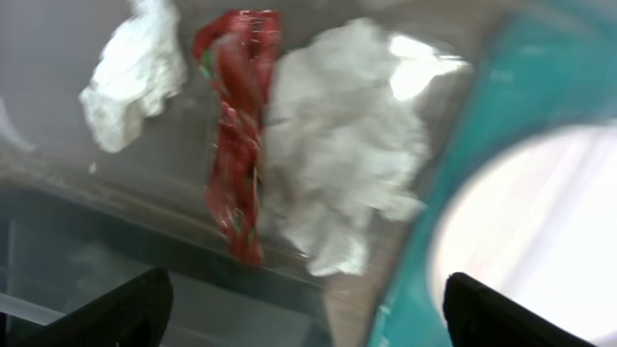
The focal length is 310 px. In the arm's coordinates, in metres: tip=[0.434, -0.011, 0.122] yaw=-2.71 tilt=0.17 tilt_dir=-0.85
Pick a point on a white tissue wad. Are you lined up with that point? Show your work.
White tissue wad: pixel (138, 78)
Going straight down, the gripper lands at: (315, 188)
Offset right in the image ≈ -0.095 m
Offset up in the image ≈ 0.060 m
Image right, in the arm's axes = (cos(yaw), sin(yaw)) = (cos(-2.71), sin(-2.71)) = (-0.908, -0.418)
Image up, in the arm's axes = (-sin(yaw), cos(yaw)) = (0.418, -0.908)
Move = offset right * image right + offset up * image up = -0.095 * (-0.908, -0.418) + 0.060 * (0.418, -0.908) = (0.111, -0.015) m
Target = tip + move = (0.434, -0.011) + (0.111, -0.015) = (0.545, -0.026) m
Length of the move = sqrt(0.111^2 + (-0.015)^2) = 0.112 m
Lined up (within 0.02 m)? 0.112 >= 0.02, so no
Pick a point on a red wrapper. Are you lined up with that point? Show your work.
Red wrapper: pixel (234, 42)
Going straight down, the gripper lands at: (315, 188)
Offset right in the image ≈ -0.042 m
Offset up in the image ≈ 0.078 m
Image right, in the arm's axes = (cos(yaw), sin(yaw)) = (cos(-2.71), sin(-2.71)) = (-0.908, -0.418)
Image up, in the arm's axes = (-sin(yaw), cos(yaw)) = (0.418, -0.908)
Move = offset right * image right + offset up * image up = -0.042 * (-0.908, -0.418) + 0.078 * (0.418, -0.908) = (0.071, -0.053) m
Target = tip + move = (0.434, -0.011) + (0.071, -0.053) = (0.505, -0.064) m
Length of the move = sqrt(0.071^2 + (-0.053)^2) = 0.089 m
Lined up (within 0.02 m)? 0.089 >= 0.02, so no
